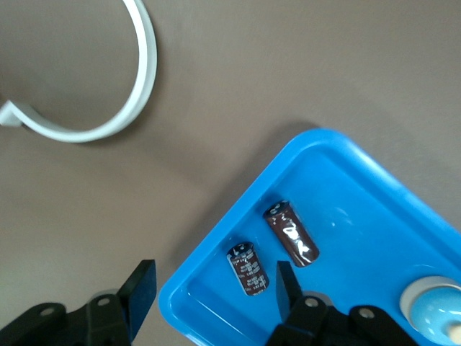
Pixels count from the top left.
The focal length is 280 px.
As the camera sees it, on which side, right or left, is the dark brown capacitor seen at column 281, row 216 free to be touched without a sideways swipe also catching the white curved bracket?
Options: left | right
right
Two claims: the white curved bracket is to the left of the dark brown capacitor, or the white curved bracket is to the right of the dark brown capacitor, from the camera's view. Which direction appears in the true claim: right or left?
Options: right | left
left
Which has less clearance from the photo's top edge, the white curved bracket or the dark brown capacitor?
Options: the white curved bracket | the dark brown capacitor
the white curved bracket
